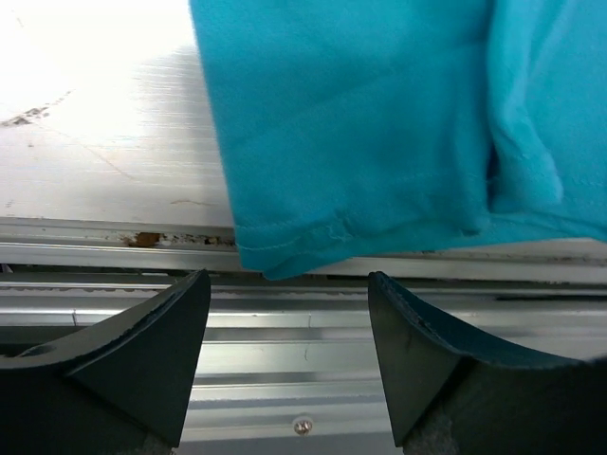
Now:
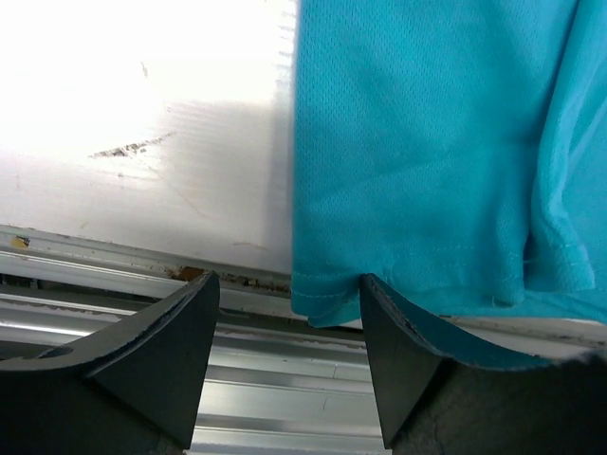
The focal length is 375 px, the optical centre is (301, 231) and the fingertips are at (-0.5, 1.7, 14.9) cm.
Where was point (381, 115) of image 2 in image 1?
[301, 33]
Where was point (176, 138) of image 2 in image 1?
[78, 96]
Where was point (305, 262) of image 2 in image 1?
[247, 213]
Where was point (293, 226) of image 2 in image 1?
[225, 175]
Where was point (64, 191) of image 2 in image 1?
out of view
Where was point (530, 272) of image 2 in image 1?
[495, 193]
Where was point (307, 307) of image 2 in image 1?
[257, 260]
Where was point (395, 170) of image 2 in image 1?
[331, 96]
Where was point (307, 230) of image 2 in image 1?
[242, 178]
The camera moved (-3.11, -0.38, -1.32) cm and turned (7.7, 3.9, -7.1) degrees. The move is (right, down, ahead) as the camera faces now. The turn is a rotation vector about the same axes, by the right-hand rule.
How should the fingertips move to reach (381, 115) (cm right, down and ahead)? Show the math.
In image 1: (301, 33)
Lens distortion: small
With the camera's turn undone = (301, 33) rotated by (-7.7, -3.9, 7.1) degrees = (296, 93)
Parallax in x = 296 - 381 = -85 px
Pixels from centre = 296 - 301 = -5 px
Depth = (focal length * move right - pixels from centre * move ahead) / parallax = (375 * (-3.11) - (-5) * (-1.32)) / (-85) = (-1166.25 - 6.6) / (-85) = -1172.85 / (-85) = 13.8 cm
Right of the camera = (x - centre x) * depth / focal length = (381 - 301) * 13.8 / 375 = 2.9 cm
Down from the camera = (y - centre y) * depth / focal length = (115 - 231) * 13.8 / 375 = -4.3 cm
From the fingertips = (right, down, depth) - fingertips = (2.9, -4.3, 13.8) - (-0.5, 1.7, 14.9) = (3.4, -6.0, -1.1) cm
Would the fingertips close on that exact spot? no
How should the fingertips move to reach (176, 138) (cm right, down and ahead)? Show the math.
In image 1: (78, 96)
Lens distortion: small
With the camera's turn undone = (78, 96) rotated by (-7.7, -3.9, 7.1) degrees = (68, 119)
Parallax in x = 68 - 176 = -108 px
Pixels from centre = 68 - 301 = -233 px
Depth = (focal length * move right - pixels from centre * move ahead) / parallax = (375 * (-3.11) - (-233) * (-1.32)) / (-108) = (-1166.25 - 307.56) / (-108) = -1473.81 / (-108) = 13.6 cm
Right of the camera = (x - centre x) * depth / focal length = (176 - 301) * 13.6 / 375 = -4.5 cm
Down from the camera = (y - centre y) * depth / focal length = (138 - 231) * 13.6 / 375 = -3.4 cm
From the fingertips = (right, down, depth) - fingertips = (-4.5, -3.4, 13.6) - (-0.5, 1.7, 14.9) = (-4.0, -5.1, -1.3) cm
Would the fingertips close on that exact spot? no
